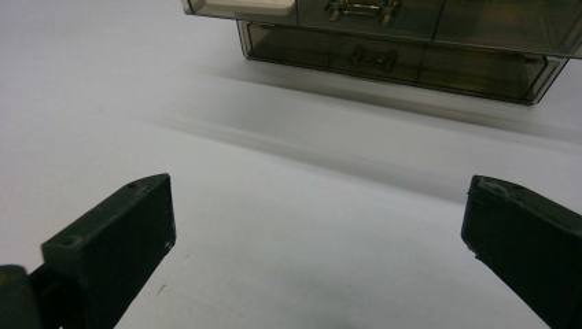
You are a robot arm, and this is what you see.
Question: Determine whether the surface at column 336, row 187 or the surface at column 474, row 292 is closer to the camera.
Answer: the surface at column 474, row 292

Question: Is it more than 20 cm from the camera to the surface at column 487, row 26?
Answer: no

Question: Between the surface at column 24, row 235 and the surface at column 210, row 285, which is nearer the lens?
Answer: the surface at column 210, row 285

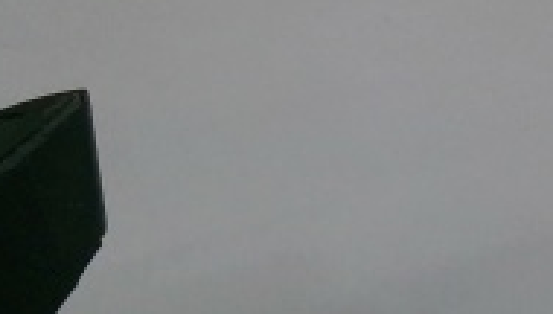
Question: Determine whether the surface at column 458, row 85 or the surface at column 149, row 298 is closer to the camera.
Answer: the surface at column 149, row 298

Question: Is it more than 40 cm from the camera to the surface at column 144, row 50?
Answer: no

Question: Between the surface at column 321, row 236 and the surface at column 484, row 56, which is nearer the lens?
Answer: the surface at column 321, row 236

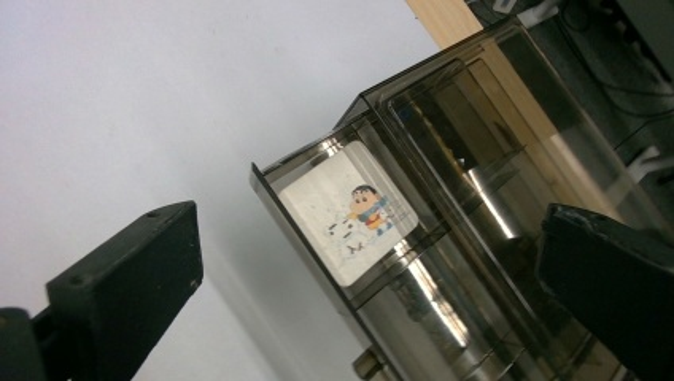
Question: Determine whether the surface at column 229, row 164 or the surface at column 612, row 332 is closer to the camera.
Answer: the surface at column 612, row 332

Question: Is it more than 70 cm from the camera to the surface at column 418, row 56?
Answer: no

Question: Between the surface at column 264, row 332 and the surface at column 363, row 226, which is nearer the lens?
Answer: the surface at column 363, row 226

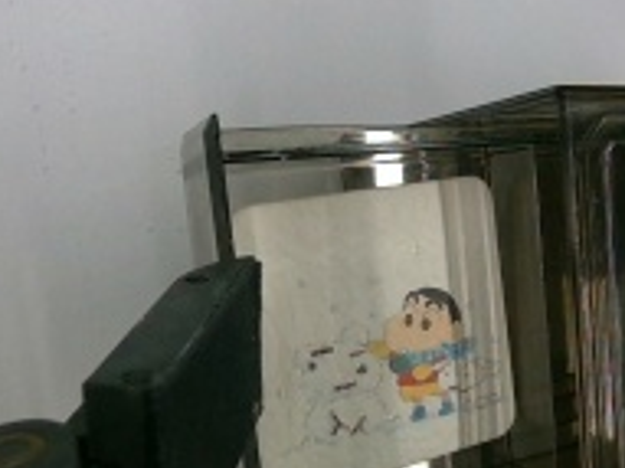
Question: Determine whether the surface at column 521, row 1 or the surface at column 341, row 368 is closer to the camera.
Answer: the surface at column 341, row 368

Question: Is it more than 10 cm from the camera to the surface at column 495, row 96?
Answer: yes

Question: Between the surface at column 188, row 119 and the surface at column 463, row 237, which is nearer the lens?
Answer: the surface at column 463, row 237

